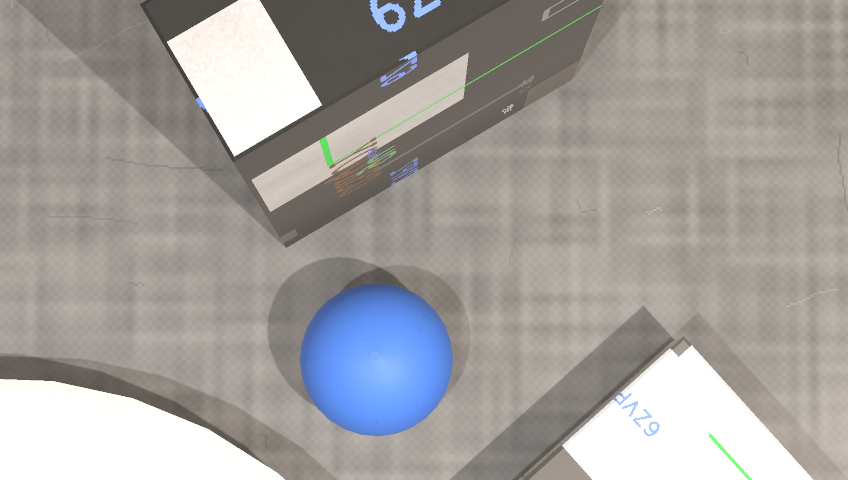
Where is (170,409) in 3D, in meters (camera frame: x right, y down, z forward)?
(-0.068, 0.046, 0.596)

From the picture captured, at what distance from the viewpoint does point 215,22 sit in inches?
17.00

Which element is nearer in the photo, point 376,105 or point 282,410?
point 376,105

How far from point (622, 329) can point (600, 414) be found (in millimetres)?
38

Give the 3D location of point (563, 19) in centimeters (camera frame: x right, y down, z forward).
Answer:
(3.1, -4.9, 49.4)

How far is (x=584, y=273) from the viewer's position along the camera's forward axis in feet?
1.967

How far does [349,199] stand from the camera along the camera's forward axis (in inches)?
22.77

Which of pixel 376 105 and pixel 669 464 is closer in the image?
pixel 376 105

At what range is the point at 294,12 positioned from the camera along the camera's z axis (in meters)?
0.432

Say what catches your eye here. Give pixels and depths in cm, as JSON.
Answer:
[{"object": "ball", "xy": [376, 359], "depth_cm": 55.7}]

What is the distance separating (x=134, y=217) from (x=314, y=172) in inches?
4.50

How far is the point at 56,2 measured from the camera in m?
0.607

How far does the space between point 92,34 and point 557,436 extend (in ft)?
0.549

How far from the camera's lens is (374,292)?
0.568m

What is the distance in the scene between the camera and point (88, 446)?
57.6cm

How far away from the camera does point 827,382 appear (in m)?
0.597

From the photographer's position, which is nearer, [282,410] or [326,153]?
[326,153]

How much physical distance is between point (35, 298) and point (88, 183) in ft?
0.112
